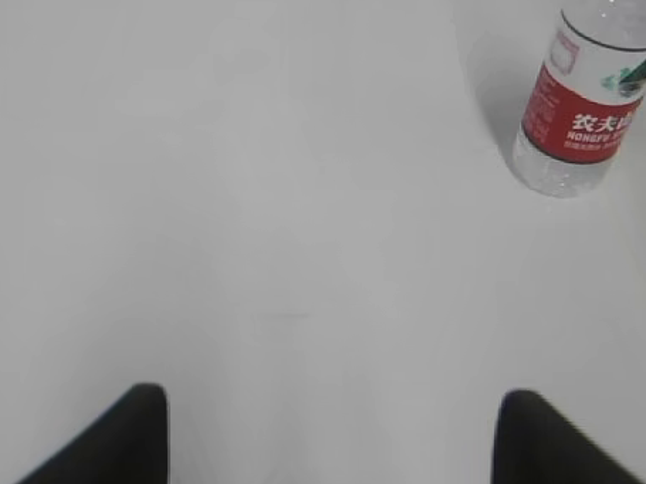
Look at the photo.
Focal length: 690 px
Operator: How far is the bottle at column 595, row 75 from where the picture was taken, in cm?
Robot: 40.0 cm
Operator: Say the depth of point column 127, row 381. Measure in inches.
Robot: 15.0 in
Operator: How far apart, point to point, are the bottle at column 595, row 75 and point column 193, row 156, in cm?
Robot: 26.7 cm
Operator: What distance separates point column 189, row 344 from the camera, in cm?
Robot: 39.5 cm
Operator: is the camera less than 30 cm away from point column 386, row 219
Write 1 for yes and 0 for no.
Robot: 0
